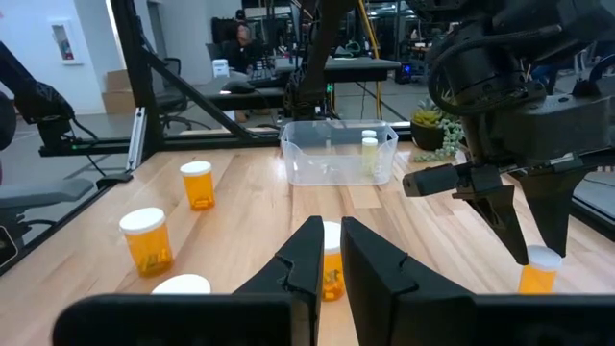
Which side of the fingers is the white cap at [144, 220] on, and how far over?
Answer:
left by 7.1 in
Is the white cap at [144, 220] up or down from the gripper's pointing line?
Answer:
down
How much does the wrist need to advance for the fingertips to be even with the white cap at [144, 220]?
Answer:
7.7 in
